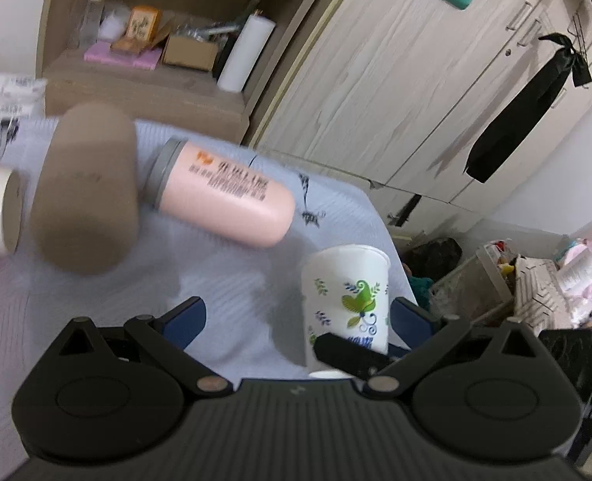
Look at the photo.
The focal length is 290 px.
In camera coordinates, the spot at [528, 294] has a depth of 47.4 centimeters.
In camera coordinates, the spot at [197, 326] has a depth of 13.2 centimeters.
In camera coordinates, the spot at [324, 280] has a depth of 18.8 centimeters.
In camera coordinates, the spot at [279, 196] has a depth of 22.7 centimeters.
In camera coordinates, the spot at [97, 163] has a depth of 13.8 centimeters.
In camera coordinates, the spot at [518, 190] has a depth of 103.8 centimeters.
